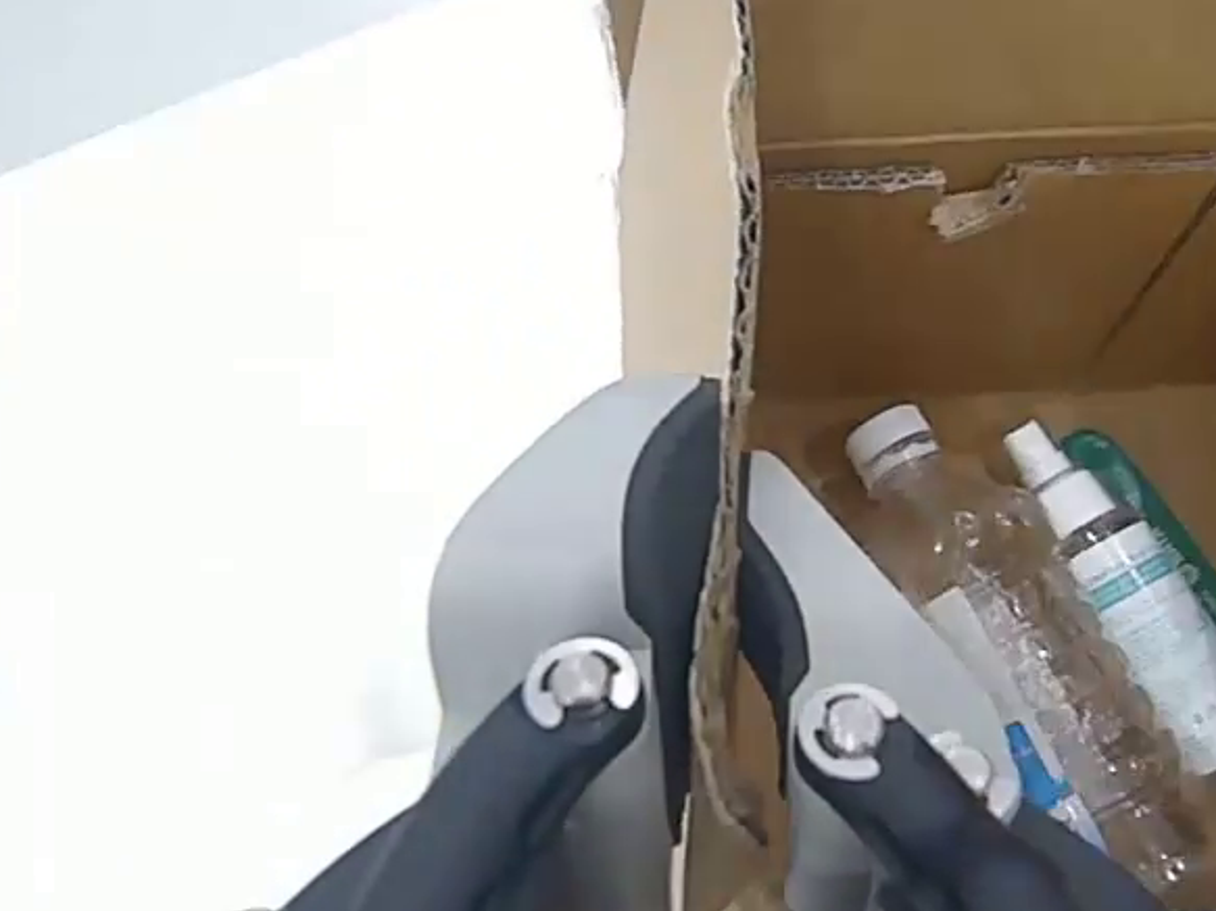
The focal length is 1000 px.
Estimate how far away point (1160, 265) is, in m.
0.294
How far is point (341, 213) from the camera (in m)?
0.484
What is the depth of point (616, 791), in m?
0.090
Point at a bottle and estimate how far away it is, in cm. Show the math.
Position in the image: (1125, 570)
Endpoints: (1100, 623), (1184, 569)
Apparent size = √((1184 - 1100)² + (623 - 569)²) = 100 px
True size ≈ 3.1 cm
Distance = focal length · true size / apparent size = 1000 · 3.1 / 100 = 31.0 cm
